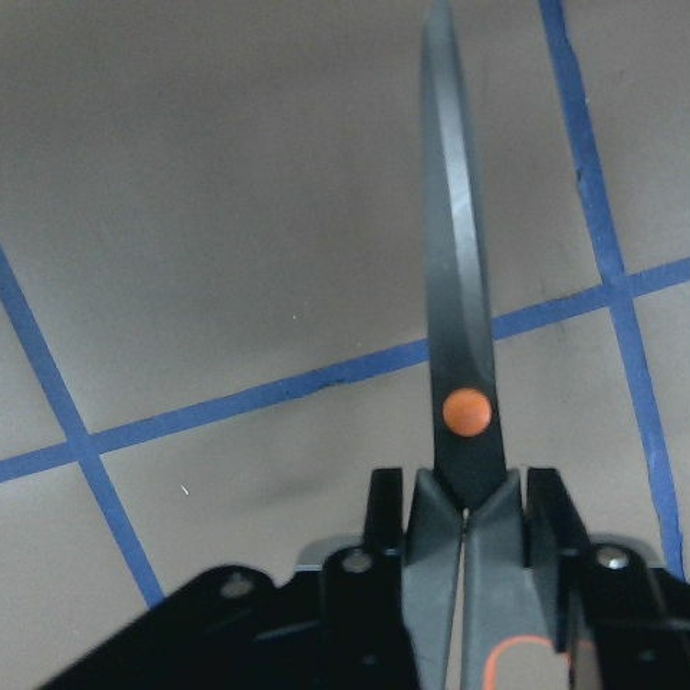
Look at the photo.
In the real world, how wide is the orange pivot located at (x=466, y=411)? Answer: About 1.1 centimeters, judging by the image.
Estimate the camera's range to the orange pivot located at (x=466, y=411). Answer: The orange pivot located at (x=466, y=411) sits about 14.1 centimeters away.
